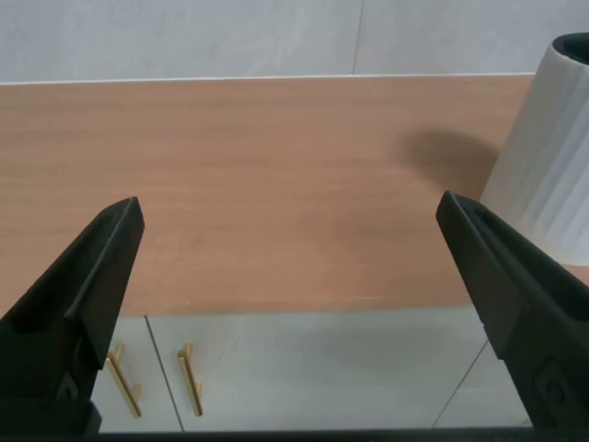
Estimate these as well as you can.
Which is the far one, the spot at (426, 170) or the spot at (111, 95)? the spot at (111, 95)
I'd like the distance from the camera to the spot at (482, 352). 48.1 centimeters
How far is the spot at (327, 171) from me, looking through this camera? 55.6 centimeters
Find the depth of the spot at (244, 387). 48.5 centimeters
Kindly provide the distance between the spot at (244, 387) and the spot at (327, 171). 30.4 centimeters
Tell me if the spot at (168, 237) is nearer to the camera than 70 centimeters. yes
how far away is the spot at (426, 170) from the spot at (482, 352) 24.8 centimeters
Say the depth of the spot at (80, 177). 52.1 centimeters
